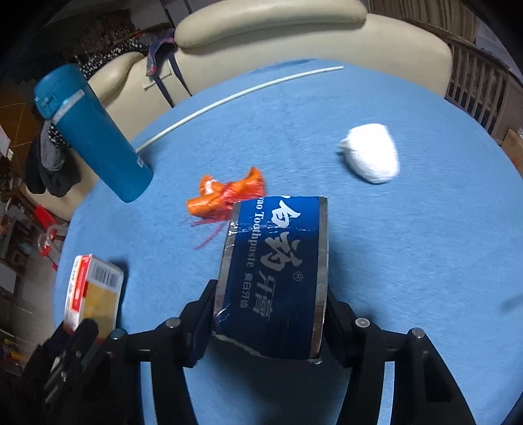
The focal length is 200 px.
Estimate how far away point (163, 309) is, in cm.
15.3
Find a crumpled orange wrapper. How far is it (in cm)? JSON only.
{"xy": [228, 194], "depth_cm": 16.7}
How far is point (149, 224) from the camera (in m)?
0.208
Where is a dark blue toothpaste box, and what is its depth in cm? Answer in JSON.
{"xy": [278, 271], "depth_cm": 9.2}
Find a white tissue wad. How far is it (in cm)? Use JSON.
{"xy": [373, 151], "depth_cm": 14.1}
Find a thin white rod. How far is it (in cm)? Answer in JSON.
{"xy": [235, 96], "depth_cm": 33.1}
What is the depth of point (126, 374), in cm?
4.4
